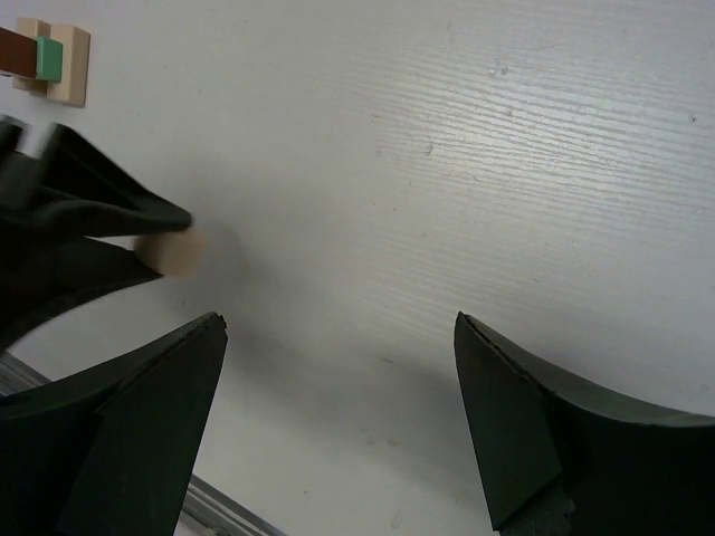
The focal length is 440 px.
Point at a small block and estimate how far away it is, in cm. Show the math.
Location: (48, 69)
Endpoints: (48, 37), (48, 80)
Apparent size = 80 − 37 = 43 px
True size ≈ 3.3 cm
Distance = focal length × true size ÷ apparent size = 440 × 3.3 ÷ 43 = 33.8 cm
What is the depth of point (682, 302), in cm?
20.7
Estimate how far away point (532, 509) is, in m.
0.084
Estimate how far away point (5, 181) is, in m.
0.147
